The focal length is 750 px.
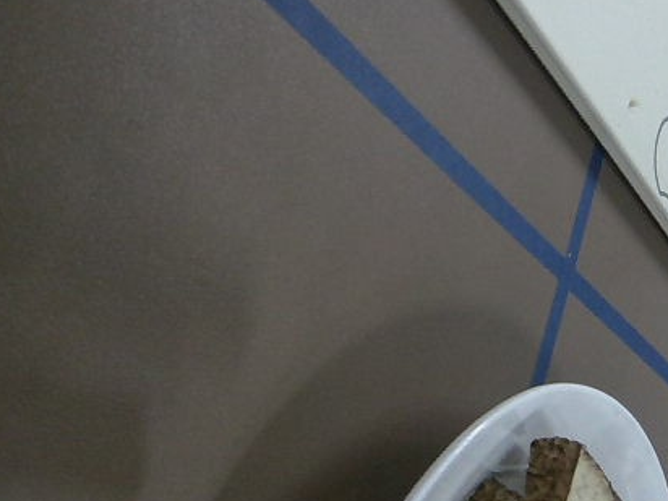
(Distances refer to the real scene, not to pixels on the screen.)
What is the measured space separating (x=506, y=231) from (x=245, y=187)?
121 mm

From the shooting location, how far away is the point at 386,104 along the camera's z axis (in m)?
0.227

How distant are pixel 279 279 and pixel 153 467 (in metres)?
0.055

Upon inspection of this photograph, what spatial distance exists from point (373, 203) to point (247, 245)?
0.048m

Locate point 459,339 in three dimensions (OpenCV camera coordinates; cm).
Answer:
(4.3, 3.1, 25.9)

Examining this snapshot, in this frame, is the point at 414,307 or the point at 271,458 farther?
the point at 414,307

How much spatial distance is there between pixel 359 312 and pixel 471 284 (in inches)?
2.22

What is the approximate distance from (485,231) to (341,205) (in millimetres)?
73

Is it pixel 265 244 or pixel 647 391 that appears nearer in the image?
pixel 265 244

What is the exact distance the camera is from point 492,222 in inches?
10.62

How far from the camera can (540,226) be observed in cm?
29.3

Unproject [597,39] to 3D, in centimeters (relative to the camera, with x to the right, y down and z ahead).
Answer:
(11.4, -9.2, 31.6)

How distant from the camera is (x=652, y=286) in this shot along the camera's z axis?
372mm

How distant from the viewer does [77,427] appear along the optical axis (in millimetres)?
166

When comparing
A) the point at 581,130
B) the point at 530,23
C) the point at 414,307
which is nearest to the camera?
the point at 414,307

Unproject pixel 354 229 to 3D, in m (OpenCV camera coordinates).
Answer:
(0.006, -0.006, 0.220)

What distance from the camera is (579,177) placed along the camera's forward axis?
314mm

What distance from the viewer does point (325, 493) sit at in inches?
8.55

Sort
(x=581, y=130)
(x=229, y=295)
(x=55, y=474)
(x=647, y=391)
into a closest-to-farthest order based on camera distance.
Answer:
1. (x=55, y=474)
2. (x=229, y=295)
3. (x=581, y=130)
4. (x=647, y=391)

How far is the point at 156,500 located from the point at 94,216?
0.067 meters

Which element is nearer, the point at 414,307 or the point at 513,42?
the point at 414,307

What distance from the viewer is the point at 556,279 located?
30.4 cm

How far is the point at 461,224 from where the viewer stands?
0.841 feet
